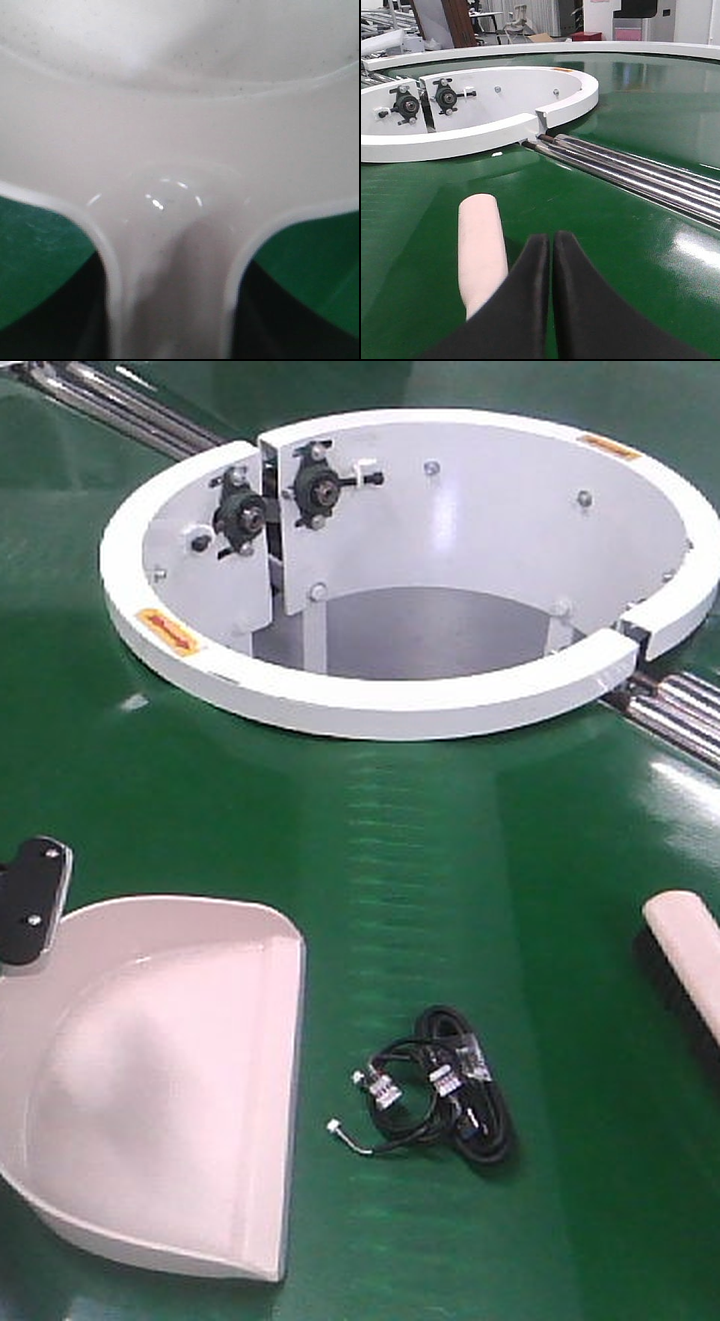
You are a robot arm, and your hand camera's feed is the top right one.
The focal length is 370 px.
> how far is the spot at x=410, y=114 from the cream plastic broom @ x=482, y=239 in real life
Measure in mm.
~815 millimeters.
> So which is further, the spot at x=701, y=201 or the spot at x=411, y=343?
The spot at x=701, y=201.
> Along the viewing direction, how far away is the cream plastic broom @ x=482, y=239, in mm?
~309 millimeters.
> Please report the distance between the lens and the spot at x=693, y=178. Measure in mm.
~491 millimeters.
